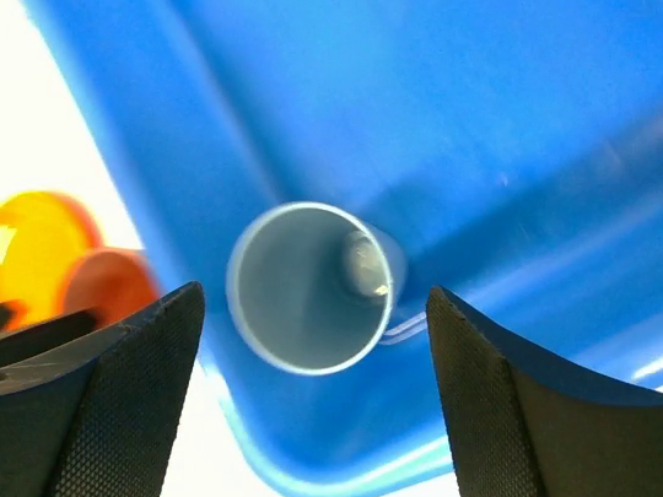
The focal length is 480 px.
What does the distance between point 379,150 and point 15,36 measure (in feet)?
1.292

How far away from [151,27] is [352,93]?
166mm

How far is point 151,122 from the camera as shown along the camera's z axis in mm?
301

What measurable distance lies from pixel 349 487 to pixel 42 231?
1.247 ft

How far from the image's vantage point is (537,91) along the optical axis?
1.068ft

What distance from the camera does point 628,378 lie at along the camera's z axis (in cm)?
19.7

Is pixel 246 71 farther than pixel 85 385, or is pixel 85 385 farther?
pixel 246 71

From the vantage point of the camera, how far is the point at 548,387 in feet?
0.236

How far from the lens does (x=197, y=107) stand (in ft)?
1.189

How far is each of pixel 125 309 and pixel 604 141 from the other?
321 mm

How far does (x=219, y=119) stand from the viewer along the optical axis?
0.382 meters

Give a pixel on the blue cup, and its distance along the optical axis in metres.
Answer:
(298, 291), 0.305 metres

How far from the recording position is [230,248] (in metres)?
0.295

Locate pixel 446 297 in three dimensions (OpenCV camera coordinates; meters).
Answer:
(0.031, 0.013, 0.131)

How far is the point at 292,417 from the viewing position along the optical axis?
254 millimetres

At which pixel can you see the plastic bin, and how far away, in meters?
(518, 102), 0.329 meters

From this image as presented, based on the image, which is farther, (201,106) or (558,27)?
(201,106)

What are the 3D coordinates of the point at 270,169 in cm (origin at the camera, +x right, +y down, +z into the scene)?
(-4.9, -6.3, 38.4)

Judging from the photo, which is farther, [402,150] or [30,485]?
[402,150]
